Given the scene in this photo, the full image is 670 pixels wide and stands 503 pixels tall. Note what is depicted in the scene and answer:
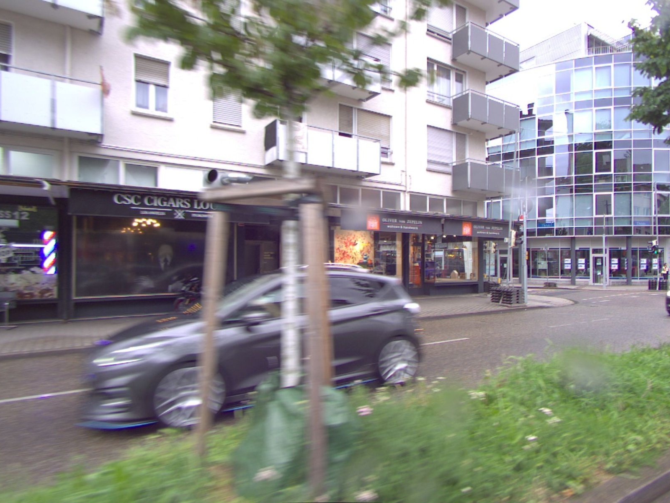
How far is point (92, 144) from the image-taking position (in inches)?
432

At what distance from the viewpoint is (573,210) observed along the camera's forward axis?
30.9m

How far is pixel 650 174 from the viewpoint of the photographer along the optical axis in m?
30.2

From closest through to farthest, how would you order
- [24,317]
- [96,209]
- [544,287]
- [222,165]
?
1. [96,209]
2. [24,317]
3. [222,165]
4. [544,287]

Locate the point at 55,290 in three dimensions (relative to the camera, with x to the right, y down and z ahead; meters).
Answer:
(-7.11, 0.95, 10.54)

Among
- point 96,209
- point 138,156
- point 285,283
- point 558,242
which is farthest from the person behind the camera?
point 558,242

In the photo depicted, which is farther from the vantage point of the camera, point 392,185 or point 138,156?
point 392,185

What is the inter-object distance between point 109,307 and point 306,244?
11.4 meters

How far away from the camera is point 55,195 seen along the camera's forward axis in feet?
34.7

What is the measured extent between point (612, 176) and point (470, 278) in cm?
1931

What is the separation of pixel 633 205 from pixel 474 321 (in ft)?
88.2

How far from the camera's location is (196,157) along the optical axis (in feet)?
40.9

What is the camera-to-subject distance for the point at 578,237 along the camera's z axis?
31.6 metres

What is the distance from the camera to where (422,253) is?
18.3 metres

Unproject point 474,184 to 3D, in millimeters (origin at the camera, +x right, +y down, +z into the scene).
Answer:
(5953, -2738, 17628)

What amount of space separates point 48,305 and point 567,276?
3290 centimetres

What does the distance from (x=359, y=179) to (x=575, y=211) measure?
22.9m

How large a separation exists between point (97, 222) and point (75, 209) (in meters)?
2.35

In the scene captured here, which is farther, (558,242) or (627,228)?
(558,242)

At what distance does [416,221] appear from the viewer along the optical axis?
14.2 m

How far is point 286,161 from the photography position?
7.68 feet

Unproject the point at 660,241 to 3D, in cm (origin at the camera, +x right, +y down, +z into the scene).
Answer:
(2444, -71, 3089)

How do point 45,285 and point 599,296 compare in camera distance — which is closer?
point 45,285
